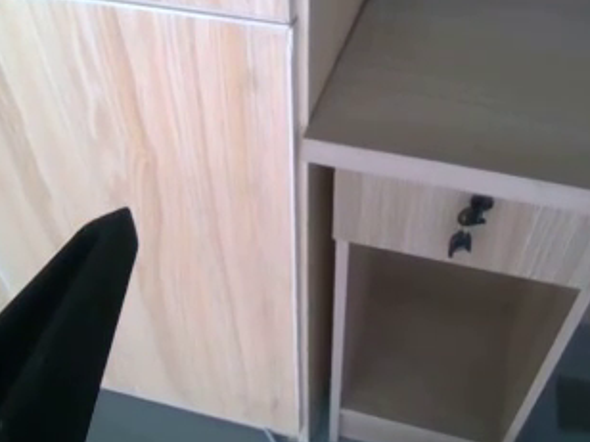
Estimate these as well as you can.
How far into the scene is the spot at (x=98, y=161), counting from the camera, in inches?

Looks like 25.3 inches.

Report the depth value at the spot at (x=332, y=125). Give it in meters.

0.569 meters or so.

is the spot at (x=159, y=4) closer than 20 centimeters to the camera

no

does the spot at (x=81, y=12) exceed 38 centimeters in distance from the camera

yes

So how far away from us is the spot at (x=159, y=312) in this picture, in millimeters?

Looks like 810 millimeters.

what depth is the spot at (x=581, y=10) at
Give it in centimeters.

69.8 centimeters or so.

